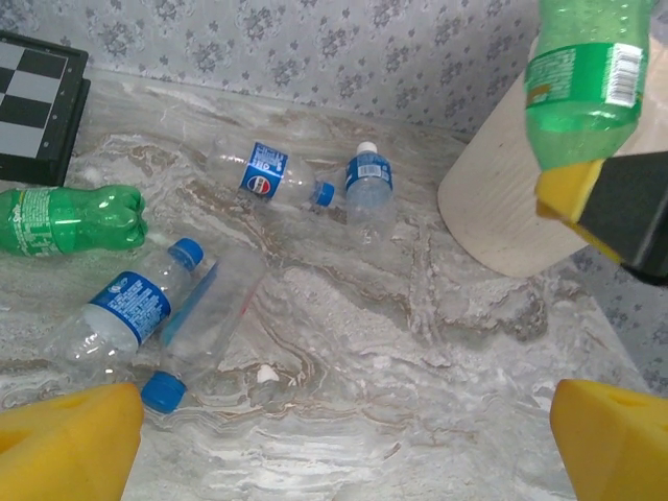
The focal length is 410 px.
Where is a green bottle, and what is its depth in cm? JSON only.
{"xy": [68, 219], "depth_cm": 34.6}
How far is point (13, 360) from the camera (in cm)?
32.6
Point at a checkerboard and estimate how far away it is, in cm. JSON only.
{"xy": [31, 104], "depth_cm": 41.5}
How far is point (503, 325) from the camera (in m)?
0.57
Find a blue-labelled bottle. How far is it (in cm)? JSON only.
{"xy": [365, 188], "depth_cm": 53.1}
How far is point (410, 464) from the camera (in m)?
0.41
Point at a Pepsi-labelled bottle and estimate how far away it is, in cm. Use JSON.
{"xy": [266, 172], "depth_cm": 48.0}
